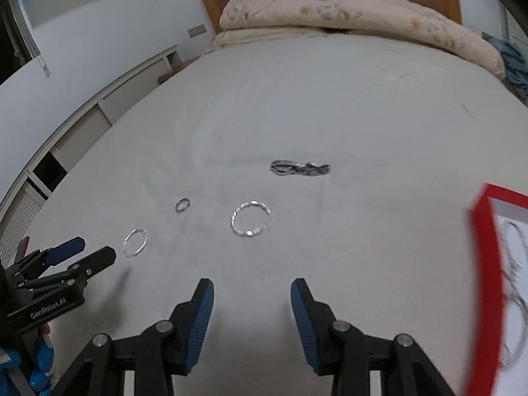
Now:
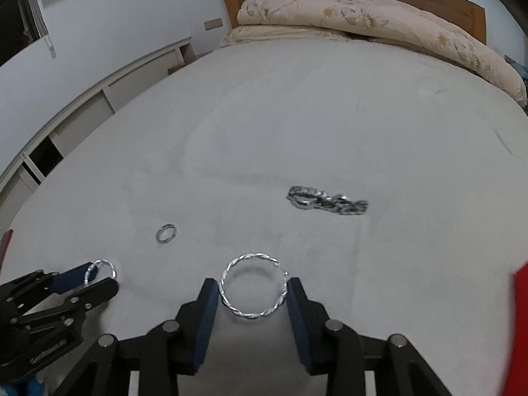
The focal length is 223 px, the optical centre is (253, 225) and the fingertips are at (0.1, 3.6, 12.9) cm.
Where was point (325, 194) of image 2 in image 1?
[298, 163]
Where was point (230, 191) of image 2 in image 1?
[228, 169]
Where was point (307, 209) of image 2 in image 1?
[285, 175]
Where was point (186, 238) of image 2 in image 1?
[197, 206]
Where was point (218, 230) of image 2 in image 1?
[220, 197]
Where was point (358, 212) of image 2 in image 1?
[323, 173]
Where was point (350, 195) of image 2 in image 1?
[317, 162]
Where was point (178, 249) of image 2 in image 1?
[193, 214]
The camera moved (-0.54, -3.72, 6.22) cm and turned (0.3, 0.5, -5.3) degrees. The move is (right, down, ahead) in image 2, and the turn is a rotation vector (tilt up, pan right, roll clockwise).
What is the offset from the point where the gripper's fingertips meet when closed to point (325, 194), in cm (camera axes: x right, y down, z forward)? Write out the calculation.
Match in image 1: (298, 163)
Lens distortion: too large to triangulate
Depth ≈ 17.6 cm
Right of the camera ≈ 6.0 cm
Down from the camera ≈ -2.5 cm
From the fingertips = (right, down, depth) - fingertips = (6.0, -2.5, 17.6) - (0.1, 3.6, 12.9) = (5.9, -6.1, 4.7) cm
Is that point where the fingertips would close? no
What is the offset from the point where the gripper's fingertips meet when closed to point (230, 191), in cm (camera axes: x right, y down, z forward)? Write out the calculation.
Match in image 1: (228, 169)
Lens distortion: too large to triangulate
Depth ≈ 20.2 cm
Right of the camera = (x - centre x) · depth / focal length = (230 - 253) · 20.2 / 223 = -2.1 cm
Down from the camera = (y - centre y) · depth / focal length = (191 - 225) · 20.2 / 223 = -3.1 cm
From the fingertips = (right, down, depth) - fingertips = (-2.1, -3.1, 20.2) - (0.1, 3.6, 12.9) = (-2.2, -6.7, 7.3) cm
Is that point where the fingertips would close? no
